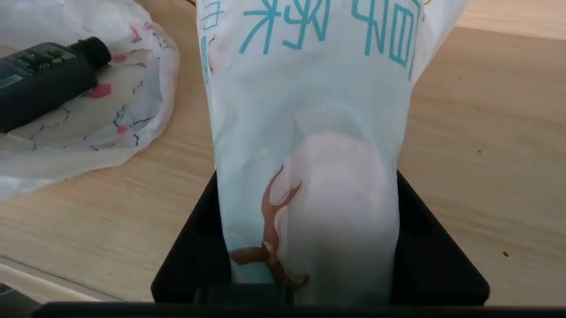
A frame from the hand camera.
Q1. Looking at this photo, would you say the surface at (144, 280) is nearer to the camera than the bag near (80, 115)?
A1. yes

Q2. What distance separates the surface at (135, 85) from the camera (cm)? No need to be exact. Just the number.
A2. 28

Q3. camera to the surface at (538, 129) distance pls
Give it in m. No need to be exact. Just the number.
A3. 0.26

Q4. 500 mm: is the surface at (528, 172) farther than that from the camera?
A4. no

